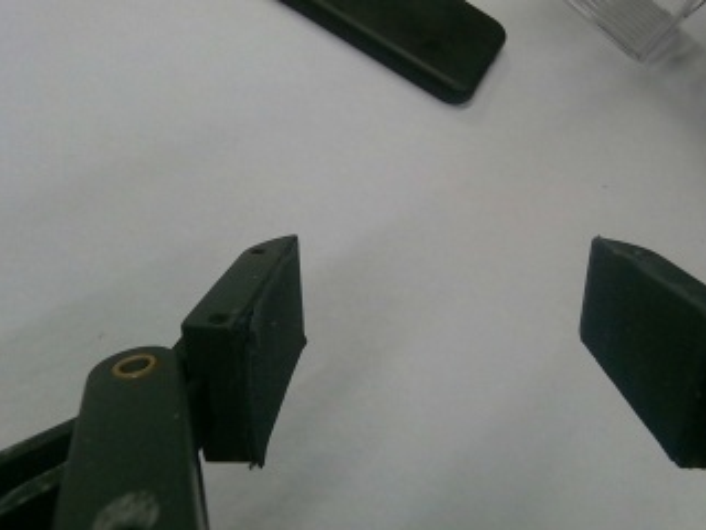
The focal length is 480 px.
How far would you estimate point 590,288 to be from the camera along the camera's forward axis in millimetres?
105

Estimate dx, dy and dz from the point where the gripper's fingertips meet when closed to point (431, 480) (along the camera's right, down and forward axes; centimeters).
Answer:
(0.5, 6.6, 3.9)

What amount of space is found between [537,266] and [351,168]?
0.089m

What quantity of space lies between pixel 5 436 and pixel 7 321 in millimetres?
32

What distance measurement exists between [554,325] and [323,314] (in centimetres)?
9.5

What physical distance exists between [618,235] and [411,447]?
151 mm

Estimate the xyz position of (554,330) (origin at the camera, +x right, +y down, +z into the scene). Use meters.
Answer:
(0.082, 0.026, 0.188)

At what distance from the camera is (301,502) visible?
138 mm

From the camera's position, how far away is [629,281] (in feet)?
0.286

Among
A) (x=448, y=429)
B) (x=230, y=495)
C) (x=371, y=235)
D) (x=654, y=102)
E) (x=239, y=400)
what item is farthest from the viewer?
(x=654, y=102)

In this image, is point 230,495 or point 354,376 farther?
point 354,376

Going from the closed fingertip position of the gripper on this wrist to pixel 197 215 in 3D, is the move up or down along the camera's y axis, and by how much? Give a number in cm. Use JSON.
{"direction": "up", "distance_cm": 1.9}

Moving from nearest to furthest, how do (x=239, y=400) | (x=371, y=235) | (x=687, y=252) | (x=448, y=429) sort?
1. (x=239, y=400)
2. (x=448, y=429)
3. (x=371, y=235)
4. (x=687, y=252)

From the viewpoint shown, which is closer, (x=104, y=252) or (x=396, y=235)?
(x=104, y=252)

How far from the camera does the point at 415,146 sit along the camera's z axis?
0.216 metres

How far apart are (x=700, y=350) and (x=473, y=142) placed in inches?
6.87

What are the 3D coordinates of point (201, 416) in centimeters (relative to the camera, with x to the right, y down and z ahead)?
(-2.3, 2.3, 7.5)

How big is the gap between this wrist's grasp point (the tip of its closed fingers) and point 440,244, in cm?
8.5

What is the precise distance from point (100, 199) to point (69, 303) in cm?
3.8

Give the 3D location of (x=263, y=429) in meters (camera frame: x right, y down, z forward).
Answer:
(-0.015, 0.027, 0.080)

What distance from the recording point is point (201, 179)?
0.180 m

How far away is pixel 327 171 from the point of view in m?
0.197

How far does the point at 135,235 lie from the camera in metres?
0.164

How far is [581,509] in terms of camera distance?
156 millimetres

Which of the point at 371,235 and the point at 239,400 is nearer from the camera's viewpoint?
the point at 239,400

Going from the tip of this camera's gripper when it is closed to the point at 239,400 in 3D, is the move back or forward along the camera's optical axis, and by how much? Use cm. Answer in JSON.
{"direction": "back", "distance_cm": 3.7}

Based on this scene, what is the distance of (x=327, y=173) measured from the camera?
0.196m
